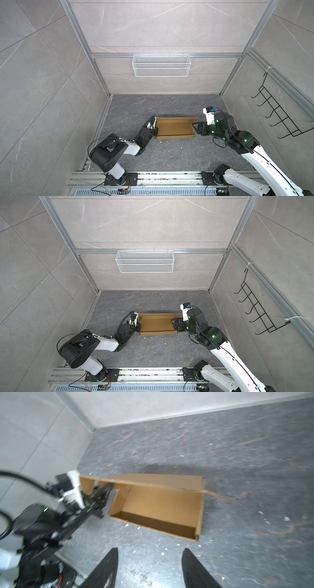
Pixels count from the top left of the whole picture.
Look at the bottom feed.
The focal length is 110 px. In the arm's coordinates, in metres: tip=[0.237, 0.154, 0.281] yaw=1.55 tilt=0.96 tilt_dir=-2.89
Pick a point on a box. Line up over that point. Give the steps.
Box: at (161, 507)
Spot straight below the gripper: (181, 548)
Gap right in the image ≈ -0.055 m
Gap up in the image ≈ 0.120 m
Image right, in the arm's axes = (cos(yaw), sin(yaw)) = (cos(1.55), sin(1.55)) = (0.021, 1.000)
Image up, in the arm's axes = (-sin(yaw), cos(yaw)) = (-1.000, 0.021)
Move = gap right × image right + gap up × image up = -0.055 × (0.021, 1.000) + 0.120 × (-1.000, 0.021) = (-0.121, -0.052) m
Target = tip + move = (0.237, 0.154) + (-0.121, -0.052) = (0.116, 0.102) m
Distance to move = √((-0.121)² + (-0.052)²) = 0.132 m
Already lined up (within 0.02 m)? 0.132 ≥ 0.02, so no
